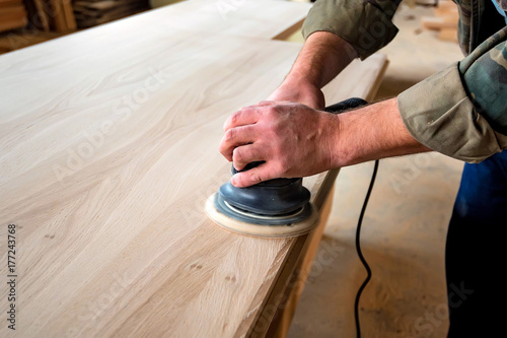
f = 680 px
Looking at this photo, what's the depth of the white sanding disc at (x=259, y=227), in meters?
0.925 meters.
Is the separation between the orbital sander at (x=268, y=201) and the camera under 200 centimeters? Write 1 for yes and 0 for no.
1
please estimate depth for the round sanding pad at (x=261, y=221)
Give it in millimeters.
932 millimeters.
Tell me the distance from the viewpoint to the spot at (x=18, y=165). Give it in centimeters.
102.7 centimeters.
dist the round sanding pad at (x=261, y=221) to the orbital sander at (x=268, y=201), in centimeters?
3.0 centimeters.
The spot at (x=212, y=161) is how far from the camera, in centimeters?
106.7 centimeters.
